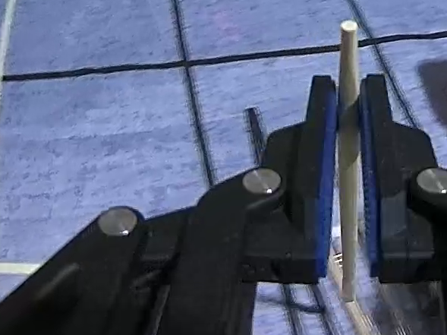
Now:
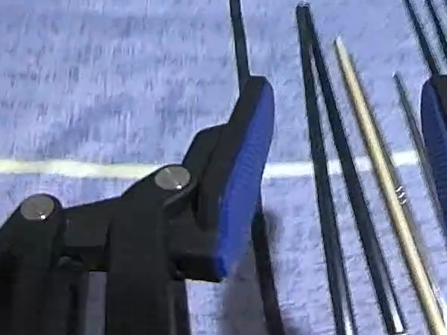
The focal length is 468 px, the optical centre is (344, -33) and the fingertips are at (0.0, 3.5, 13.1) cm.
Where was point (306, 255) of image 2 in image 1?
[273, 310]
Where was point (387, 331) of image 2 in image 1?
out of view
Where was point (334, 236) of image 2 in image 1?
[292, 295]
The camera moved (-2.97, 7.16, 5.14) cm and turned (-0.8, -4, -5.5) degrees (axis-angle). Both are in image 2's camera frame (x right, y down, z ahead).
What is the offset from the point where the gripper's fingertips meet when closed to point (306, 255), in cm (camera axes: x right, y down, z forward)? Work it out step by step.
Match in image 1: (273, 310)
Lens distortion: too large to triangulate
Depth by eye ≈ 17.7 cm
Right of the camera ≈ -1.7 cm
Down from the camera ≈ 12.6 cm
From the fingertips = (right, down, depth) - fingertips = (-1.7, 12.6, 17.7) - (0.0, 3.5, 13.1) = (-1.7, 9.1, 4.6) cm
Is that point where the fingertips would close? no
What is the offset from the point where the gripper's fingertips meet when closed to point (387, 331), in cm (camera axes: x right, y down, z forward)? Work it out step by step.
Match in image 1: out of view, so can't triangulate
Depth by eye ≈ 15.5 cm
Right of the camera ≈ 1.8 cm
Down from the camera ≈ 15.6 cm
From the fingertips = (right, down, depth) - fingertips = (1.8, 15.6, 15.5) - (0.0, 3.5, 13.1) = (1.8, 12.1, 2.4) cm
Is that point where the fingertips would close? no
